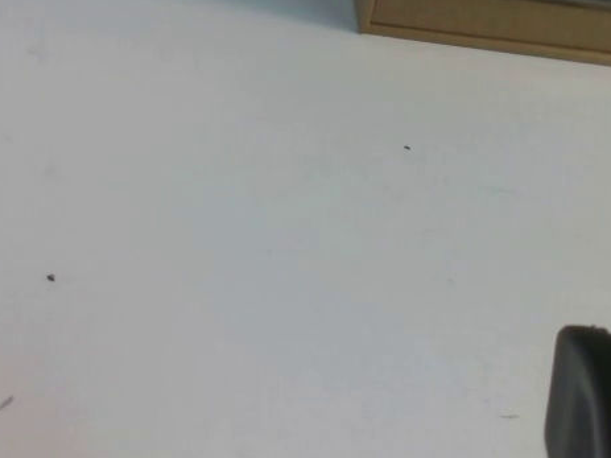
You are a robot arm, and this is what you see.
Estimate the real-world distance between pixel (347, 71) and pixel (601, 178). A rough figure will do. 5 in
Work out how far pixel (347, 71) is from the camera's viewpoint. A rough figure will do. 15 in
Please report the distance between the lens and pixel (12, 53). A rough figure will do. 14 in
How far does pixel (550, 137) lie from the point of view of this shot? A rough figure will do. 15 in
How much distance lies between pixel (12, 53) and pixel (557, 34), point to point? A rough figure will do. 10 in
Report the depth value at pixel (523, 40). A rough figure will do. 16 in
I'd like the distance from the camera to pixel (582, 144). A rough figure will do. 15 in
